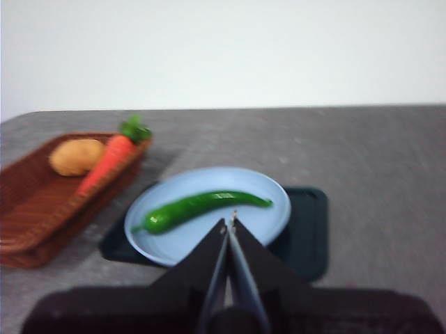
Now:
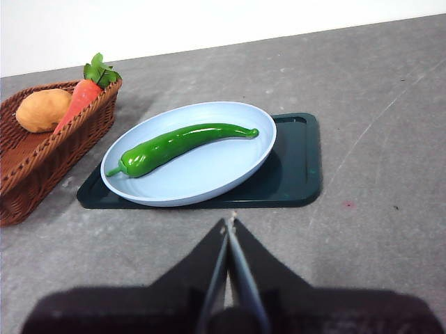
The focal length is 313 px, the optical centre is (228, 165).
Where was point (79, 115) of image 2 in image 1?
[112, 169]
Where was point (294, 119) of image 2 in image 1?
[305, 193]
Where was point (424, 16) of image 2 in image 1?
[433, 102]
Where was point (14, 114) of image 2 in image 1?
[47, 156]
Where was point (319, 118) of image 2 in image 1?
[329, 195]
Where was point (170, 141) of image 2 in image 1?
[191, 204]
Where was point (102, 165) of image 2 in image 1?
[127, 220]
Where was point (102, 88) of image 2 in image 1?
[133, 143]
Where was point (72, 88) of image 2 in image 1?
[105, 138]
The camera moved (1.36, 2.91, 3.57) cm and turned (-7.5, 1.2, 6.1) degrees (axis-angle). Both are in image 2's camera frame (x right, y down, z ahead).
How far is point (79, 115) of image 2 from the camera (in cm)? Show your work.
In image 1: (112, 169)
Lens distortion: small
Corrected for the turn = (112, 169) rotated by (7.5, -1.2, -6.1) degrees = (103, 141)
Parallax in y = 141 − 115 = 26 px
Pixels from centre = 141 − 165 = -24 px
Depth = (focal length × move down − pixels from centre × move ahead) ÷ parallax = (313 × 2.91 − (-24) × 3.57) ÷ 26 = (910.83 − (-85.68)) ÷ 26 = 996.51 ÷ 26 = 38.3 cm
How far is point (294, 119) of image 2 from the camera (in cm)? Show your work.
In image 1: (305, 193)
Lens distortion: small
Corrected for the turn = (305, 193) rotated by (7.5, -1.2, -6.1) degrees = (298, 144)
Parallax in y = 144 − 119 = 25 px
Pixels from centre = 144 − 165 = -21 px
Depth = (focal length × move down − pixels from centre × move ahead) ÷ parallax = (313 × 2.91 − (-21) × 3.57) ÷ 25 = (910.83 − (-74.97)) ÷ 25 = 985.8 ÷ 25 = 39.4 cm
